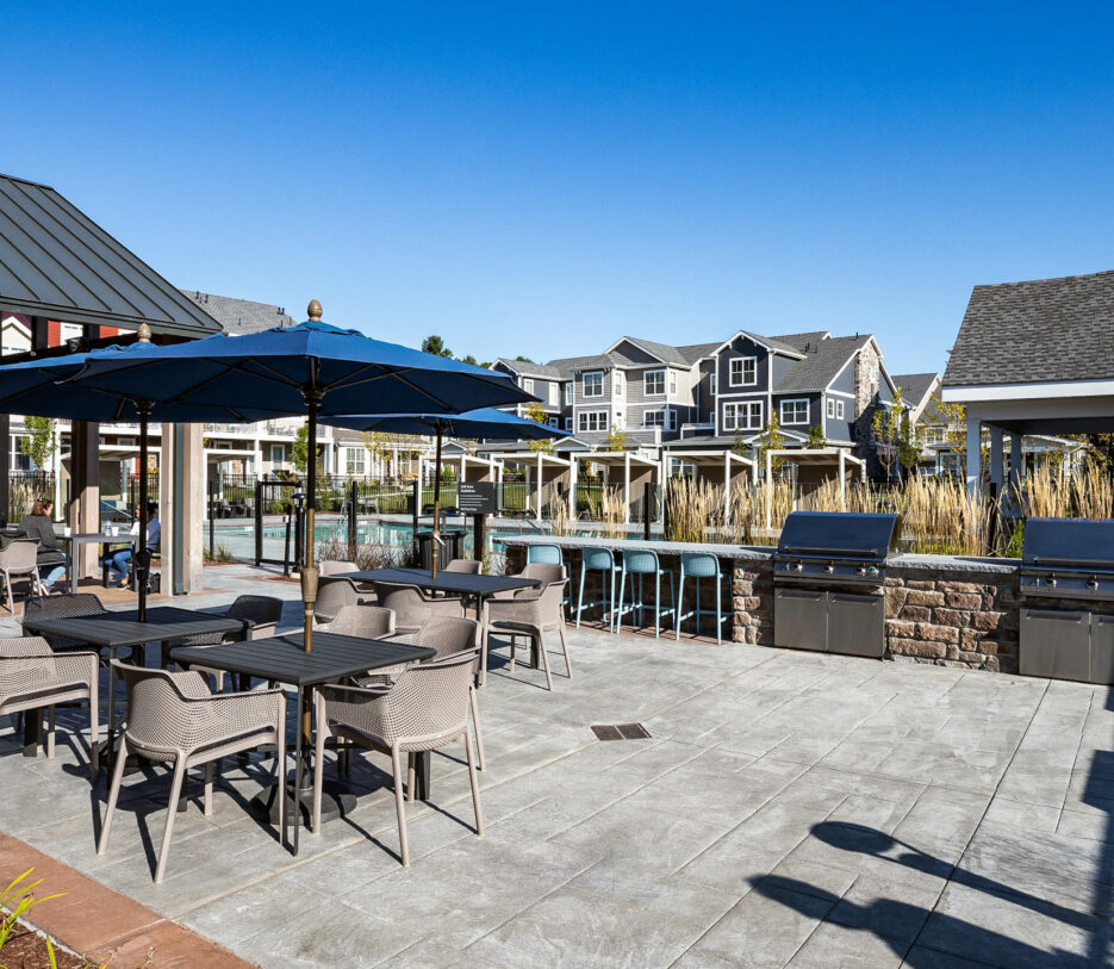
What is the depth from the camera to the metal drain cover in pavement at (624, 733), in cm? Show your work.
Edges: (593, 733), (648, 731)
Actual size across the view ≈ 33.6 cm
Size in the image = √((648 - 593)² + (733 - 731)²) = 55 px
Focal length ≈ 860 px
Depth = focal length · actual size / size in the image = 860 · 33.6 / 55 = 525.4 cm
